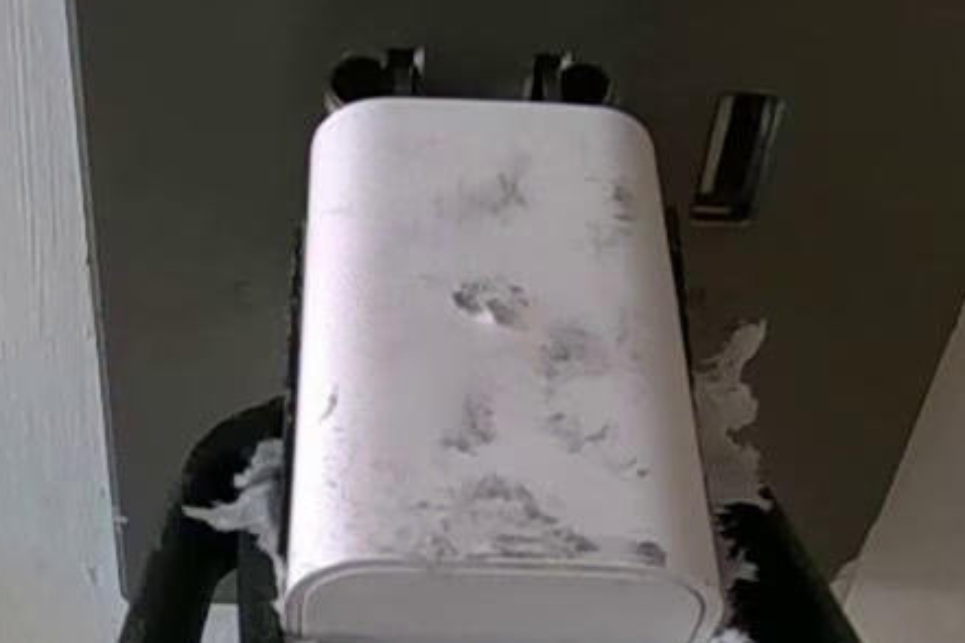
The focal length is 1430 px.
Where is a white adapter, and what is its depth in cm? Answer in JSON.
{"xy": [500, 600], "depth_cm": 9.7}
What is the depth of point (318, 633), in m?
0.100
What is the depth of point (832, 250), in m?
0.138
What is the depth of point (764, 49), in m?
0.125
